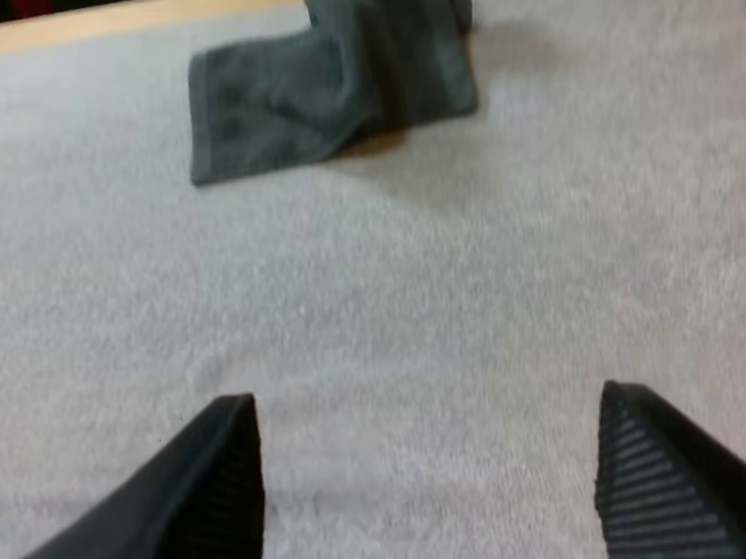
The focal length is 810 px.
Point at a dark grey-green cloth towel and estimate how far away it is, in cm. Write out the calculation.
Location: (379, 63)
Edge pixels: (191, 99), (471, 8)
Apparent size = √((471 − 191)² + (99 − 8)²) = 294 px
Real size ≈ 21.5 cm
Distance = focal length × real size / apparent size = 810 × 21.5 / 294 = 59.2 cm
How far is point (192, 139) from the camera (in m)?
0.59
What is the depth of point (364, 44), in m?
0.53
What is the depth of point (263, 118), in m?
0.56
